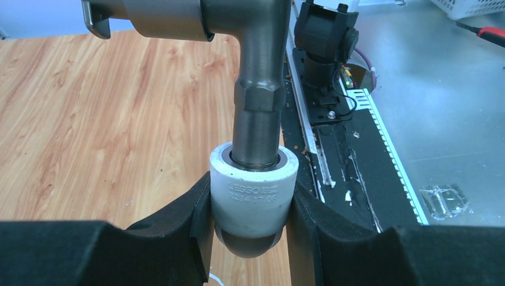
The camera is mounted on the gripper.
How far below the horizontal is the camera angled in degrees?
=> 55
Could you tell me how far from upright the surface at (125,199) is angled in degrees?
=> 90
